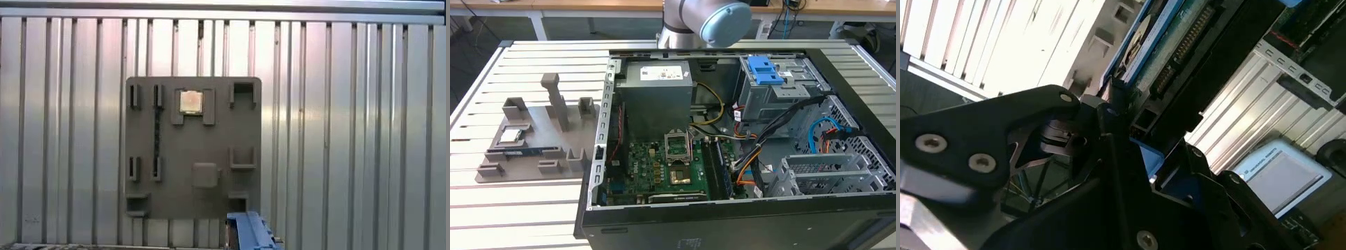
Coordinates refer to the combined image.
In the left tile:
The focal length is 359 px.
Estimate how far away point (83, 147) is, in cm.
55.7
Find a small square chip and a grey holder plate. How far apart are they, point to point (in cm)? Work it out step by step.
Small square chip: at (191, 101), depth: about 53.5 cm
Grey holder plate: at (181, 140), depth: about 54.8 cm
Offset in the image plane: about 6.1 cm
Depth offset = 54.8 - 53.5 = 1.3 cm
Distance = sqrt(offset in the image plane^2 + depth offset^2) = sqrt(6.1^2 + 1.3^2) = 6.2 cm
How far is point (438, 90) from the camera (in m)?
0.553
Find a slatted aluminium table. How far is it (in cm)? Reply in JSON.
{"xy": [361, 127], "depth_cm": 55.3}
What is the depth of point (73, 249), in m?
0.515
